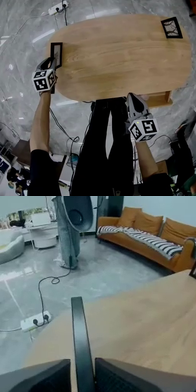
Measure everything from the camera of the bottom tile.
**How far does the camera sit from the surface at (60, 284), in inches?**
44.9 inches from the camera.

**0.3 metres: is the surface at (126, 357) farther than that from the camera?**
no

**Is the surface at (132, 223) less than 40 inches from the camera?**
no

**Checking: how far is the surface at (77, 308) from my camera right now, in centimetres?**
Maybe 13.5 centimetres.

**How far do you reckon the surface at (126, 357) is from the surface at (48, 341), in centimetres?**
Roughly 15.3 centimetres in a straight line.

